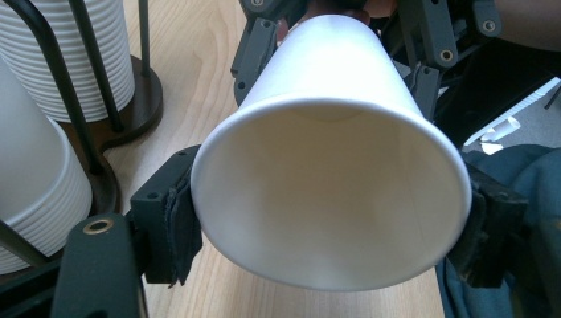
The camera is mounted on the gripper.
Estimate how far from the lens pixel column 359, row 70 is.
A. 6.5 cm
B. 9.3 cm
A
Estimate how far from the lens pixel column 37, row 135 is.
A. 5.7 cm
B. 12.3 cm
B
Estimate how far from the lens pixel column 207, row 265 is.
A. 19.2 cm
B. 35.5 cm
A
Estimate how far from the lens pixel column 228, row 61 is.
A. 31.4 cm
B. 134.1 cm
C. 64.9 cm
A
